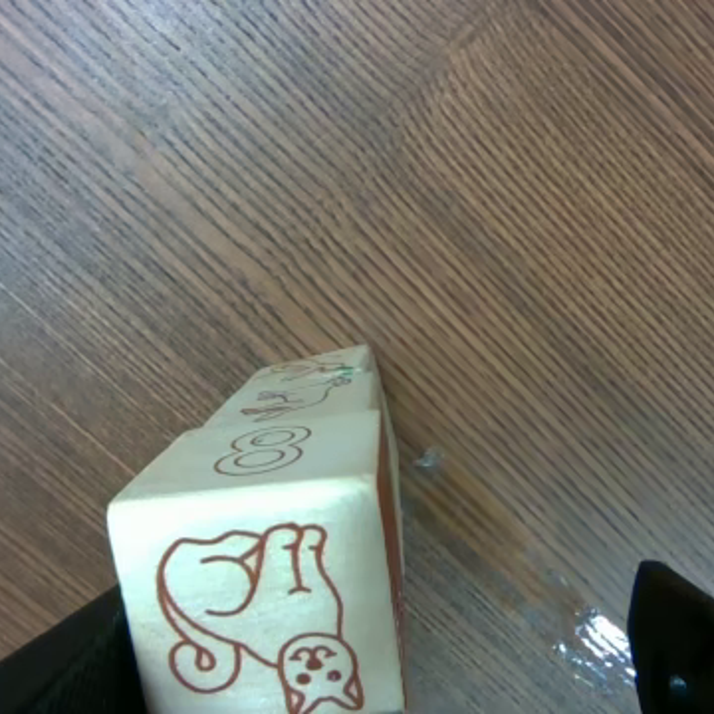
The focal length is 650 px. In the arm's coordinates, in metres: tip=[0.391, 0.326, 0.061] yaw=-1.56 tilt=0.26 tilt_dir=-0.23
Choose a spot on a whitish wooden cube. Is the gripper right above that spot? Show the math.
Whitish wooden cube: pixel (254, 518)
Where the gripper would land: (409, 591)
Error right in the image ≈ -0.019 m
Error up in the image ≈ 0.021 m
Image right, in the arm's axes = (cos(yaw), sin(yaw)) = (cos(-1.56), sin(-1.56)) = (0.011, -1.000)
Image up, in the arm's axes = (-sin(yaw), cos(yaw)) = (1.000, 0.011)
Move = error right · image right + error up · image up = -0.019 · (0.011, -1.000) + 0.021 · (1.000, 0.011) = (0.021, 0.019) m
New position = tip + move = (0.391, 0.326) + (0.021, 0.019) = (0.412, 0.345) m
Distance to move = √(0.021² + 0.019²) = 0.028 m
Lined up (within 0.02 m)? 0.028 ≥ 0.02, so no
